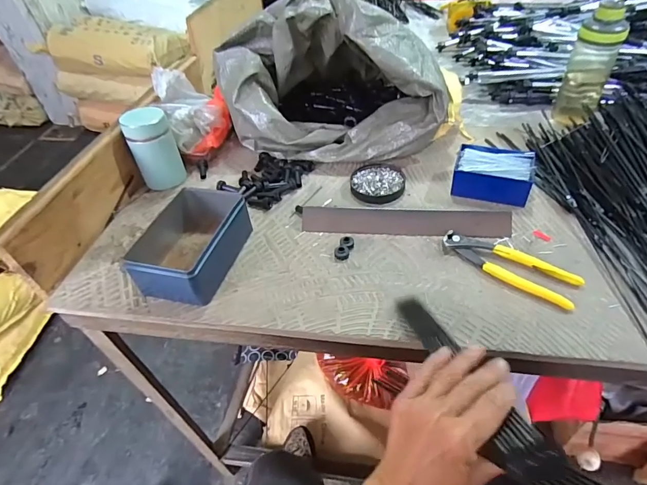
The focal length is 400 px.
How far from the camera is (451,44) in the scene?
3.336ft

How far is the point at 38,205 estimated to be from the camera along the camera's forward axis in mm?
513

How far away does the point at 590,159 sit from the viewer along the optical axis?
607 mm

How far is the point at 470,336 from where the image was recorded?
1.415 ft

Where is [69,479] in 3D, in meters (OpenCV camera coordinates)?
(-0.728, 0.684, 1.213)

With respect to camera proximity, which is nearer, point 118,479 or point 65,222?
point 65,222

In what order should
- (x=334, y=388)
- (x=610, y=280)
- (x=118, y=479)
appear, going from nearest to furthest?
(x=610, y=280)
(x=334, y=388)
(x=118, y=479)

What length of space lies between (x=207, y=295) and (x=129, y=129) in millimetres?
302

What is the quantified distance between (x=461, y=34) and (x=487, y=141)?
0.417 meters

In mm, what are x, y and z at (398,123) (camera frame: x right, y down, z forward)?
(119, -188, 634)

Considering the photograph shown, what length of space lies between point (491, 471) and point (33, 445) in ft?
4.866

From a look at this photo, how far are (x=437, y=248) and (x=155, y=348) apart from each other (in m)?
1.182

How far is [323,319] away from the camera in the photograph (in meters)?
0.468

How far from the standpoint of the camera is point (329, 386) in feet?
3.556

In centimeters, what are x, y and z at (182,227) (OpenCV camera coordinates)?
(-19.9, -2.2, 58.8)

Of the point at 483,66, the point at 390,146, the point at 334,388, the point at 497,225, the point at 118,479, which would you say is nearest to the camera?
the point at 497,225

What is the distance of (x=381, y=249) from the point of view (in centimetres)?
54.1

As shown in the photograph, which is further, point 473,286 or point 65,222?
point 65,222

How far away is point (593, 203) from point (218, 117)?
2.029 feet

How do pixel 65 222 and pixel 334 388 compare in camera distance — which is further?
pixel 334 388

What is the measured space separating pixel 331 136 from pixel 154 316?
386 mm

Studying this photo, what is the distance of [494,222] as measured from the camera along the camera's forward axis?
0.539 meters

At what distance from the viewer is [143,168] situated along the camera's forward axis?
66.4 cm
